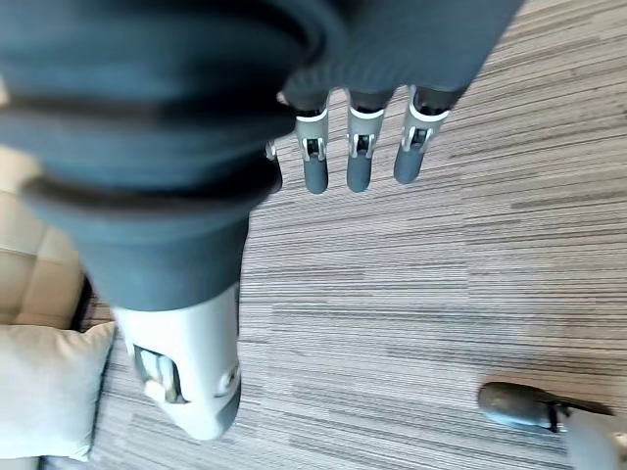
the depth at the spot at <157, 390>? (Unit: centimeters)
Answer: 7.8 cm
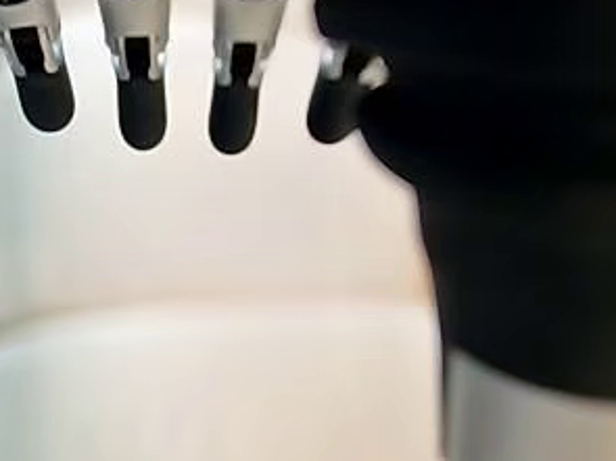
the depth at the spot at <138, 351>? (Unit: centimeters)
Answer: 33.7 cm
